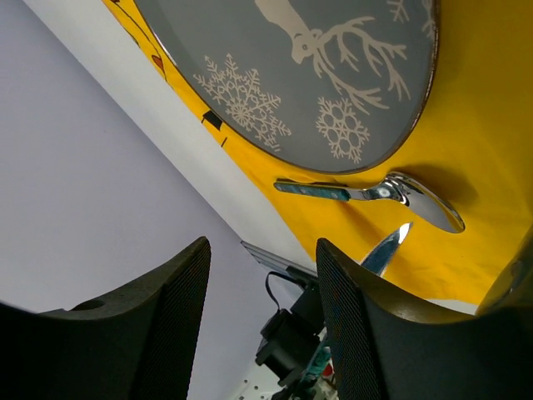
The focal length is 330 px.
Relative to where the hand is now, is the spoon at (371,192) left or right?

right

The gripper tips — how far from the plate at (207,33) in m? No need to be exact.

0.15

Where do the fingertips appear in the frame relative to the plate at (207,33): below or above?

below

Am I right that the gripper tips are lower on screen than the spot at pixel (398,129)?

yes

